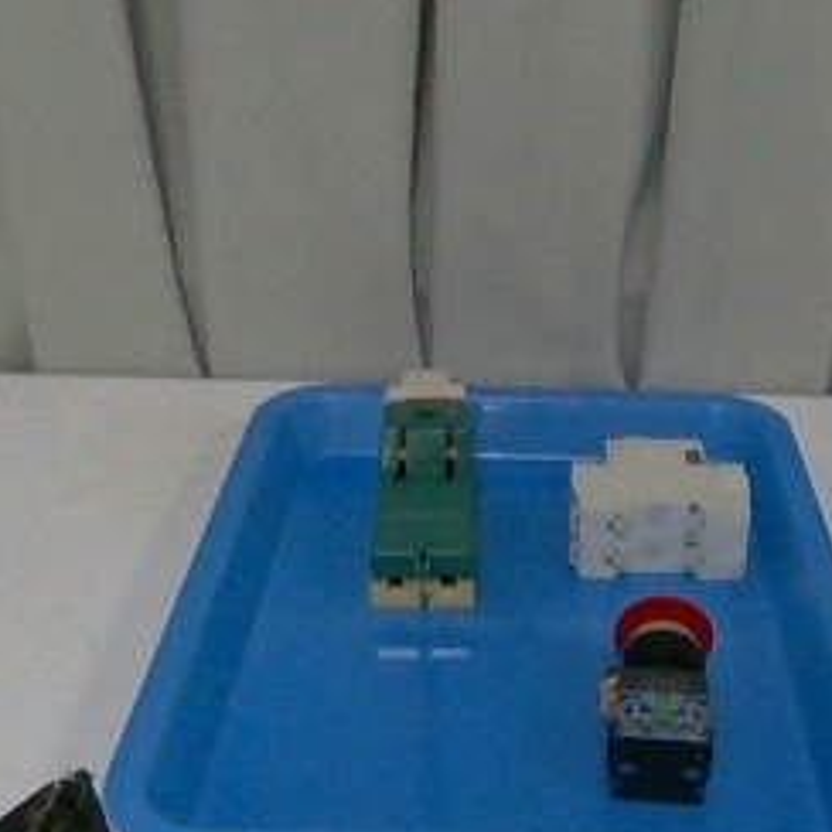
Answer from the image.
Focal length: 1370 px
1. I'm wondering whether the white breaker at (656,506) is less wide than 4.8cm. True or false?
false
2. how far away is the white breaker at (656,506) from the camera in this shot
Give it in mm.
Somewhere near 582mm.
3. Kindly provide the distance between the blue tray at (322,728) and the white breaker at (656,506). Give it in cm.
approx 17cm
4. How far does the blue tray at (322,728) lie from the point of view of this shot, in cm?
51cm from the camera.
